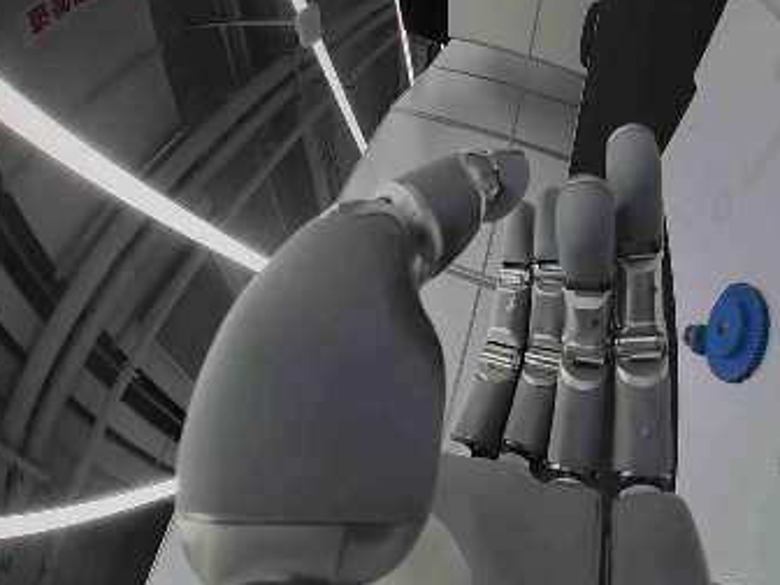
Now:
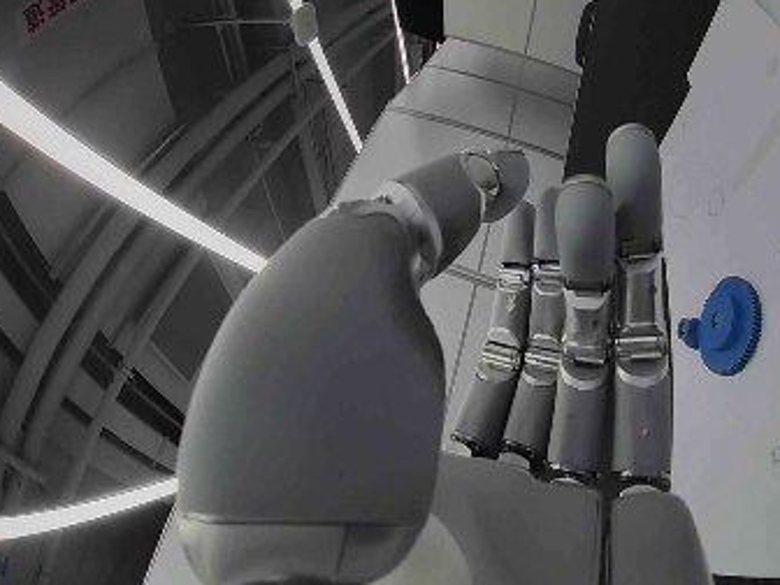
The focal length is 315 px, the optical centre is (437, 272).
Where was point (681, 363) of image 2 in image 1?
[687, 369]
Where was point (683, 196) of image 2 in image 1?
[689, 199]
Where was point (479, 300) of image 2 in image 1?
[482, 301]
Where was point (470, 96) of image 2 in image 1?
[474, 96]
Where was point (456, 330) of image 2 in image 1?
[458, 331]
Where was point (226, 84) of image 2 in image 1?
[230, 86]
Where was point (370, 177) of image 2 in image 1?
[373, 178]
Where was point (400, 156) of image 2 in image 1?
[404, 157]
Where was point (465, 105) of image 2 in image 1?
[469, 106]
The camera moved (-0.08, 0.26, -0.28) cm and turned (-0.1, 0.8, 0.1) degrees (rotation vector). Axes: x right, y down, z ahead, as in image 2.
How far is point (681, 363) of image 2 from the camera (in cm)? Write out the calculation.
Match in image 1: (687, 369)
Lens distortion: too large to triangulate
Depth ≈ 24.7 cm
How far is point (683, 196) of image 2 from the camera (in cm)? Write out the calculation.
Match in image 1: (689, 199)
Lens distortion: too large to triangulate
Depth ≈ 29.2 cm
